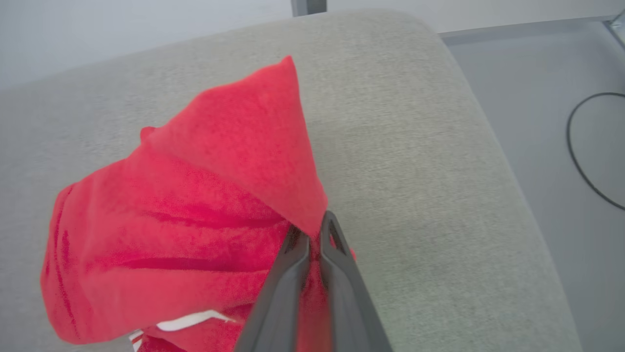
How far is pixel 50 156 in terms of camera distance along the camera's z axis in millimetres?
239

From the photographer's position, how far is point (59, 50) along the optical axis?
0.41 metres

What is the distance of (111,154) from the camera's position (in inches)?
8.90

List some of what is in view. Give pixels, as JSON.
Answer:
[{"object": "thin black cable", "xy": [575, 162]}, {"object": "garment", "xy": [195, 220]}]

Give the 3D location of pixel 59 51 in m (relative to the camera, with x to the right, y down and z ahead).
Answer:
(-0.468, -0.262, 0.416)

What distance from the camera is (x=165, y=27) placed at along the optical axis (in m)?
0.42

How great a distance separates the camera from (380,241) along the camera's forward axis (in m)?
0.17

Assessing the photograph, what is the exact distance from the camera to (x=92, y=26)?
0.39 meters

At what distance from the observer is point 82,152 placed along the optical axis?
238 millimetres

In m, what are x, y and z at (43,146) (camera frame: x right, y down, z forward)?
(-0.291, -0.051, 0.246)

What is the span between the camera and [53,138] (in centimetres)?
24.7
